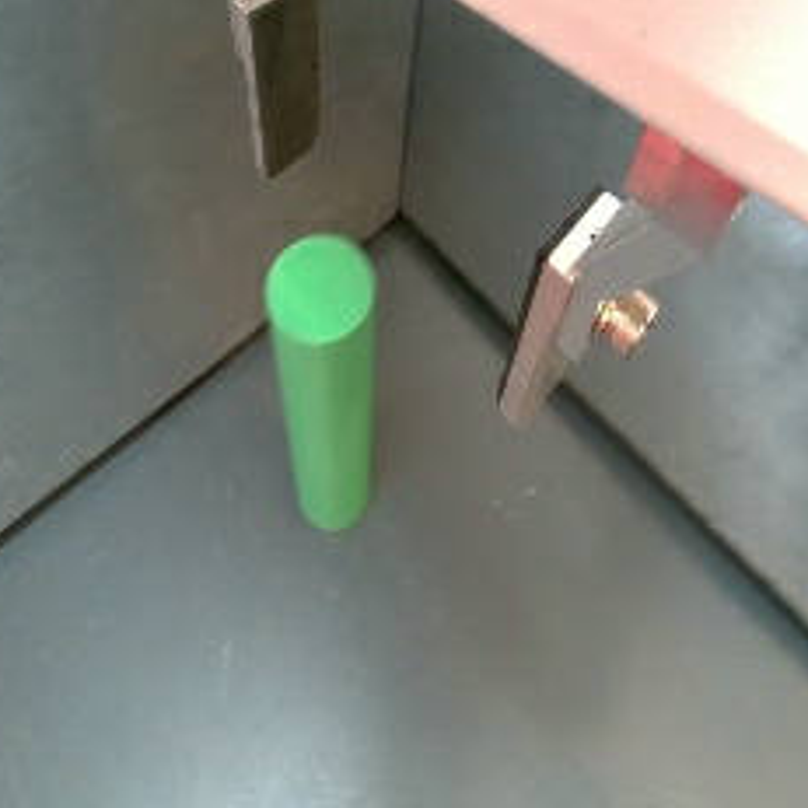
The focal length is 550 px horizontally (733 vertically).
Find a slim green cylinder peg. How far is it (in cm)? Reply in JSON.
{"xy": [323, 292], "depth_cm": 16.3}
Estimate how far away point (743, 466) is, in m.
0.219
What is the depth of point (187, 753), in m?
0.198
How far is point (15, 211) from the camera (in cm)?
22.2
